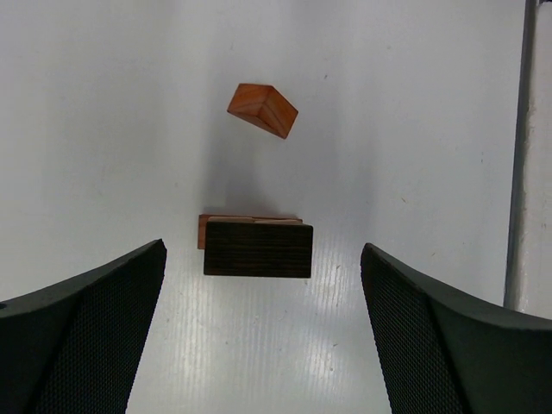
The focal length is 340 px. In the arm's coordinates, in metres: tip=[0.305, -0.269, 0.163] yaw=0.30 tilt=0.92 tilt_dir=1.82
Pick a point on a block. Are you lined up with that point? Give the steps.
Block: pixel (263, 109)
Where the gripper would land if it went straight down: (260, 243)
Offset right in the picture ≈ 0.003 m
Offset up in the picture ≈ 0.105 m
Picture right, in the arm's axes = (cos(yaw), sin(yaw)) = (cos(0.30), sin(0.30)) = (0.955, 0.296)
Picture up, in the arm's axes = (-sin(yaw), cos(yaw)) = (-0.296, 0.955)
Move = offset right × picture right + offset up × picture up = 0.003 × (0.955, 0.296) + 0.105 × (-0.296, 0.955) = (-0.028, 0.101) m
Goal = tip + move = (0.305, -0.269) + (-0.028, 0.101) = (0.277, -0.168) m
Length of the move = √((-0.028)² + 0.101²) = 0.105 m
Lined up (within 0.02 m)? 0.105 ≥ 0.02, so no
